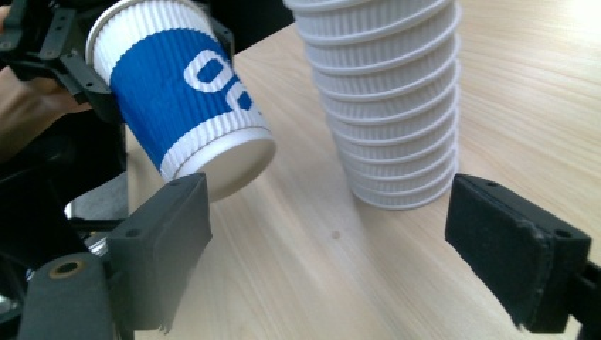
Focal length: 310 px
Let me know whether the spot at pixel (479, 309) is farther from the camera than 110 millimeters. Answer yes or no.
yes
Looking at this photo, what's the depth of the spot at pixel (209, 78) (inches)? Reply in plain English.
The spot at pixel (209, 78) lies at roughly 5.9 inches from the camera.
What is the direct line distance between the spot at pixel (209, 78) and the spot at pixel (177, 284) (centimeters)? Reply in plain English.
The real-world distance between the spot at pixel (209, 78) and the spot at pixel (177, 284) is approximately 10.5 centimeters.
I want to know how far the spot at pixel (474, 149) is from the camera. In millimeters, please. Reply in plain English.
The spot at pixel (474, 149) lies at roughly 219 millimeters from the camera.
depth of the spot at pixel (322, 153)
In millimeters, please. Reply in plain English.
Along the camera's viewing axis, the spot at pixel (322, 153) is 270 millimeters out.
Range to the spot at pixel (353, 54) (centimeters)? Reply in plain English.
From the viewpoint of this photo, the spot at pixel (353, 54) is 13.4 centimeters away.
